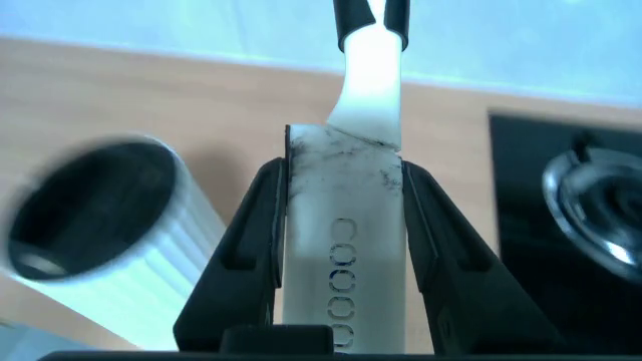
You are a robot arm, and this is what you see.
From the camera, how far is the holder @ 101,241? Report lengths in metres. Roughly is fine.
~0.26 m

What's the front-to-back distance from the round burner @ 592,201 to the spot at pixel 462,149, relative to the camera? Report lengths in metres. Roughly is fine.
~0.10 m

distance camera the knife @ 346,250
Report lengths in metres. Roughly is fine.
~0.12 m

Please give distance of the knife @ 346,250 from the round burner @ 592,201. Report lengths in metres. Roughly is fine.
~0.53 m

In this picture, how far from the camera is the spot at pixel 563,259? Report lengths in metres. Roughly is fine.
~0.44 m

